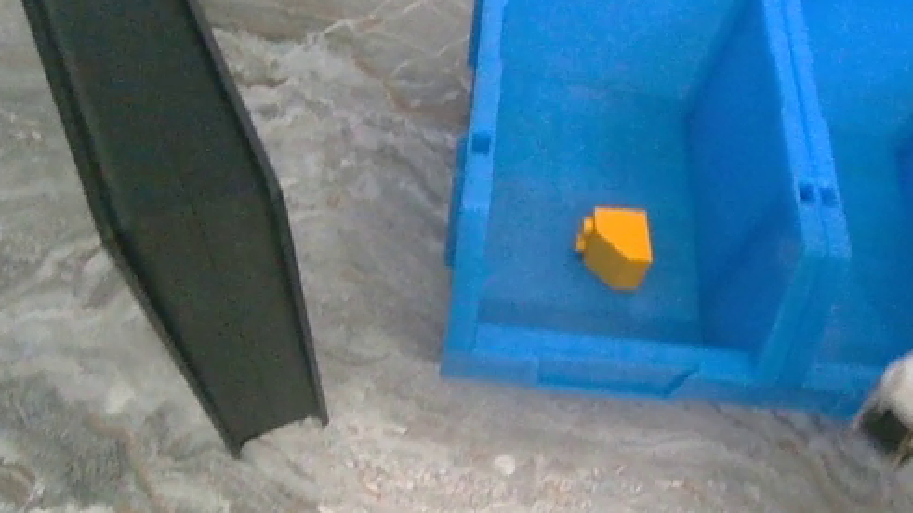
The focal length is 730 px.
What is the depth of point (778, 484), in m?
0.374
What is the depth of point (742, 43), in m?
0.395
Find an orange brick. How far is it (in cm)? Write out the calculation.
Location: (614, 246)
Edges: (613, 207), (613, 289)
Span in pixels = 289 − 207 = 82 px
Real span ≈ 4.4 cm
Depth = focal length × real span ÷ span in pixels = 730 × 4.4 ÷ 82 = 39.2 cm
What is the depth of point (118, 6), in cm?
20.6
